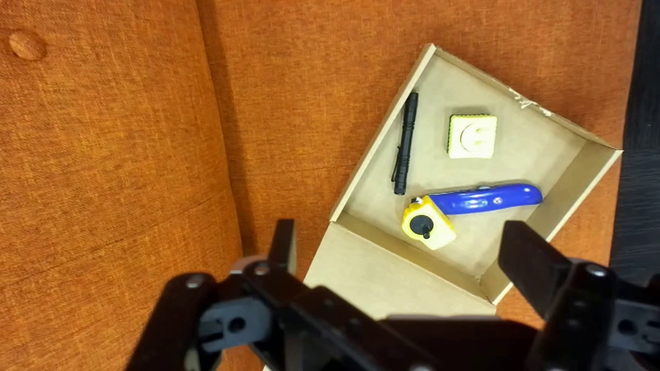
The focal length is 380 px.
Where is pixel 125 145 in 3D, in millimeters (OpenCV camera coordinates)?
(-196, -40, 362)

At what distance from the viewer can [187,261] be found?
42.9 cm

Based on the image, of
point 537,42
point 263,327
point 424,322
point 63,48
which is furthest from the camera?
point 537,42

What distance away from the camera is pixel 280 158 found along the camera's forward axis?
53.9cm

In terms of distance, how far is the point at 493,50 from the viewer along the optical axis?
476mm

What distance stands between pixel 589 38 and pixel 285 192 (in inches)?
17.12

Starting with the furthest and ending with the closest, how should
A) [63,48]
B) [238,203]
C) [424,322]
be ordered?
[238,203], [63,48], [424,322]

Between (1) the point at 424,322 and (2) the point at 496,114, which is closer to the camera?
(1) the point at 424,322

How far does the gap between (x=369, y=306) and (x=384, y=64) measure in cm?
33.1

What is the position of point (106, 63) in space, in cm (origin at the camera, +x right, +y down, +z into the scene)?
(-20.5, -11.4, 34.7)

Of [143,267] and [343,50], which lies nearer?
[143,267]

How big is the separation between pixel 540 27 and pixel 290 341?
0.512 meters

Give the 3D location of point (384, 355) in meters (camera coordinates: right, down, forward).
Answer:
(0.011, 0.033, 0.073)

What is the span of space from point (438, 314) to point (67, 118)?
48.5cm

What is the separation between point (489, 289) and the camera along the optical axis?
51.4 centimetres

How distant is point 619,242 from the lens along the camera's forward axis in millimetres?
1093

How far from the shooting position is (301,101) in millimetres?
515

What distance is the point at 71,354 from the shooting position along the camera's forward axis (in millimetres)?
332

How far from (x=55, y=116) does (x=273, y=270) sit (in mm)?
303

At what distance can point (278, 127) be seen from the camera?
20.80 inches

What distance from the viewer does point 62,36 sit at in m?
0.317

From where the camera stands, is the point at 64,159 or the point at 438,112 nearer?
the point at 64,159

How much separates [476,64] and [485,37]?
3.3cm
